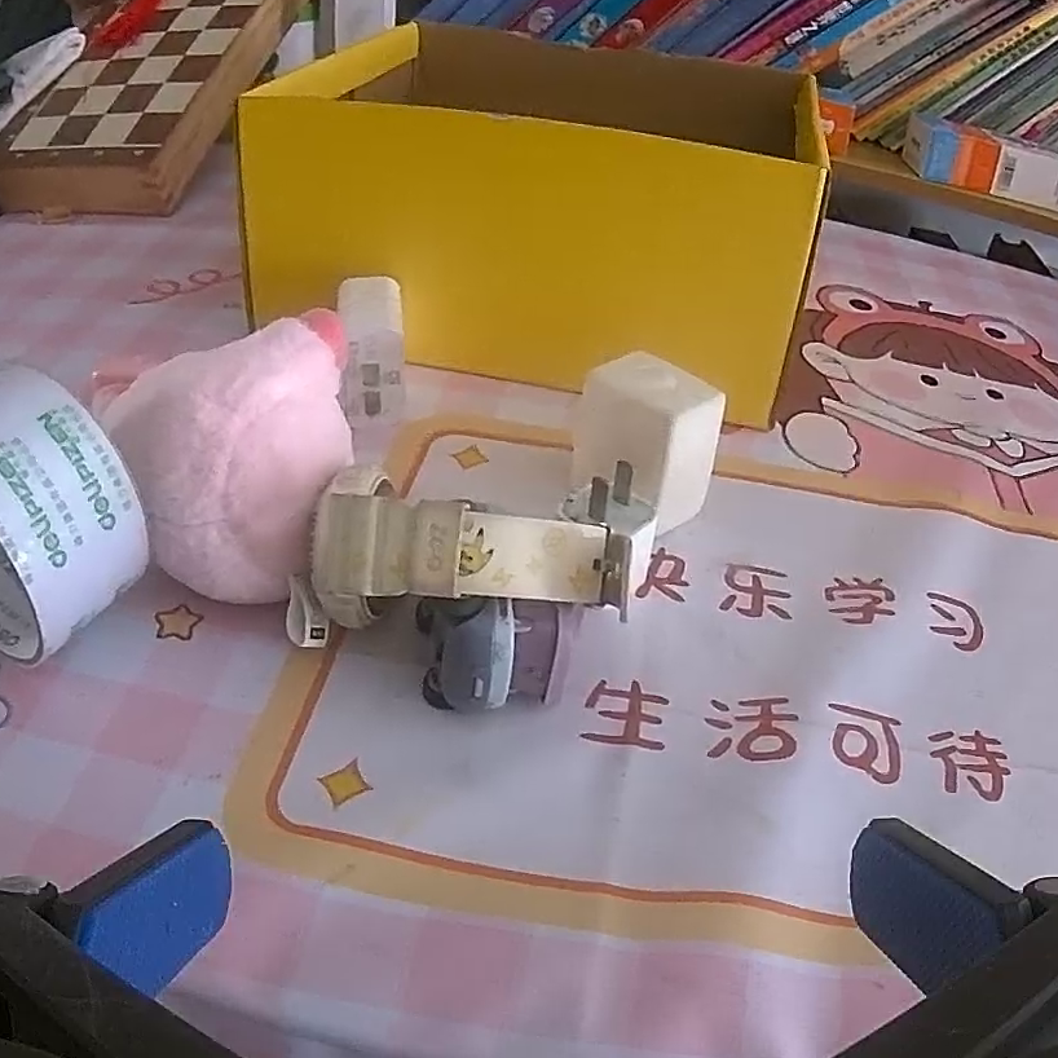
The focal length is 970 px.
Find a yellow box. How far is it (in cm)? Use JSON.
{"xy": [564, 207], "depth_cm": 35.5}
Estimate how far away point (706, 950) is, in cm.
22.6
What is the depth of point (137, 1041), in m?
0.063
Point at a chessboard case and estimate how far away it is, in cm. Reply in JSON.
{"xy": [126, 126], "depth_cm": 52.5}
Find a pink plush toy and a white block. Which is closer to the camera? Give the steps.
Pink plush toy: at (233, 440), depth: about 25.5 cm
White block: at (643, 411), depth: about 31.3 cm
Comparison: 25.5 < 31.3
Closer to the camera: pink plush toy
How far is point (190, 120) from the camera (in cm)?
53.7
